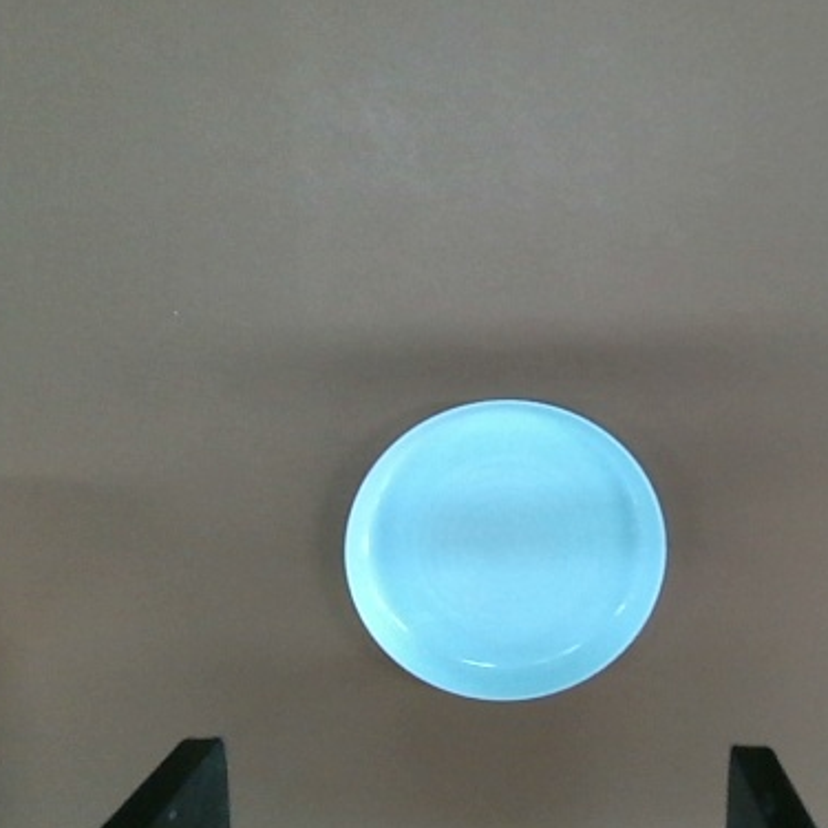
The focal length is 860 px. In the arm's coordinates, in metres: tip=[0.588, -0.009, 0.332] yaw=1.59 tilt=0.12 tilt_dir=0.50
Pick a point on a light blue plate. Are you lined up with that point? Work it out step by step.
Light blue plate: at (504, 537)
Going straight down, the gripper lands at: (484, 431)
Offset right in the picture ≈ 0.010 m
Offset up in the picture ≈ -0.065 m
Picture right, in the arm's axes = (cos(yaw), sin(yaw)) = (cos(1.59), sin(1.59)) = (-0.019, 1.000)
Picture up, in the arm's axes = (-sin(yaw), cos(yaw)) = (-1.000, -0.019)
Move = offset right * picture right + offset up * picture up = 0.010 * (-0.019, 1.000) + (-0.065) * (-1.000, -0.019) = (0.065, 0.011) m
New position = tip + move = (0.588, -0.009) + (0.065, 0.011) = (0.653, 0.002) m
Length of the move = sqrt(0.065^2 + 0.011^2) = 0.066 m
Lined up (within 0.02 m)? 0.066 >= 0.02, so no
